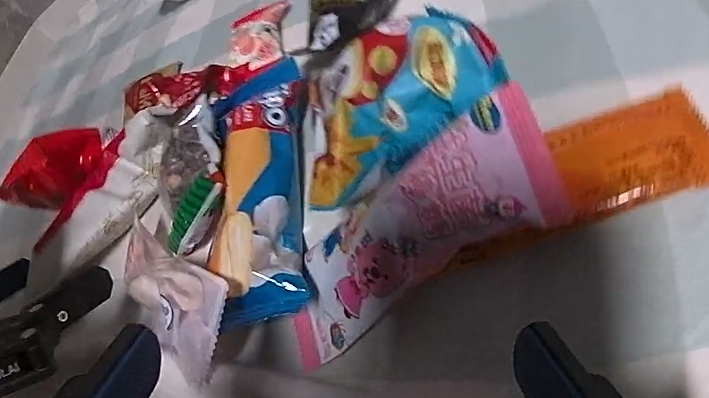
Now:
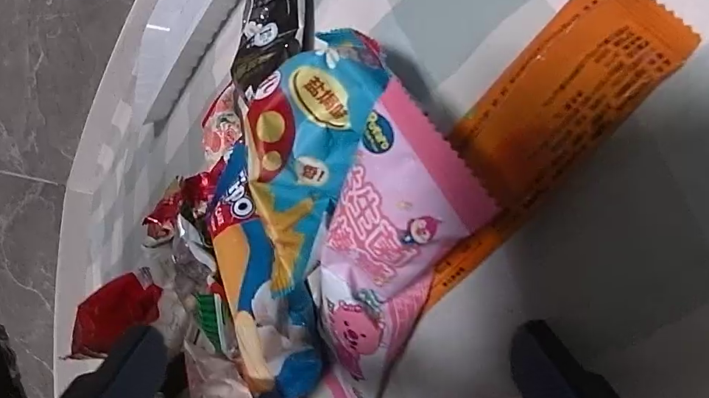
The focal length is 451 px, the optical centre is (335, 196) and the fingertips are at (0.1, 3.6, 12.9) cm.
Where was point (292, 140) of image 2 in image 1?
[390, 82]
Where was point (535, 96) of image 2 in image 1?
[602, 151]
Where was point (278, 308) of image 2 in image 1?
[278, 225]
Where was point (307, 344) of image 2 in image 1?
[296, 270]
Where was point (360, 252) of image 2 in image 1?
[435, 203]
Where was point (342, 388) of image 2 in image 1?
[311, 322]
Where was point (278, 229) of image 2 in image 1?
[345, 150]
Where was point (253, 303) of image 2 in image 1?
[257, 209]
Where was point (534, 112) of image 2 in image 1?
[596, 163]
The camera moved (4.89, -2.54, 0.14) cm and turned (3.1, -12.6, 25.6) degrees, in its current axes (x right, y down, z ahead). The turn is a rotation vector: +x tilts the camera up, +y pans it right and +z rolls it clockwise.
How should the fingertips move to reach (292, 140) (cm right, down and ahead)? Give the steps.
In image 1: (390, 82)
Lens distortion: small
Corrected for the turn = (390, 82) rotated by (-3.1, 12.6, -25.6) degrees = (438, 68)
Disparity in x = 438 - 292 = 146 px
Pixels from centre = 438 - 335 = 103 px
Depth = (focal length * move right - pixels from centre * move ahead) / disparity = (451 * 4.89 - 103 * 0.14) / 146 = (2205.39 - 14.42) / 146 = 2190.97 / 146 = 15.0 cm
Right of the camera = (x - centre x) * depth / focal length = (292 - 335) * 15.0 / 451 = -1.4 cm
Down from the camera = (y - centre y) * depth / focal length = (140 - 196) * 15.0 / 451 = -1.9 cm
From the fingertips = (right, down, depth) - fingertips = (-1.4, -1.9, 15.0) - (0.1, 3.6, 12.9) = (-1.5, -5.5, 2.1) cm
Would closing now pinch that exact spot? no
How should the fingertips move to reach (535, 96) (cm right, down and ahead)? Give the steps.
In image 1: (602, 151)
Lens distortion: too large to triangulate
Estimated depth ≈ 11.5 cm
Right of the camera ≈ 5.6 cm
Down from the camera ≈ -2.8 cm
From the fingertips = (right, down, depth) - fingertips = (5.6, -2.8, 11.5) - (0.1, 3.6, 12.9) = (5.5, -6.4, -1.4) cm
Would closing now pinch that exact spot? no
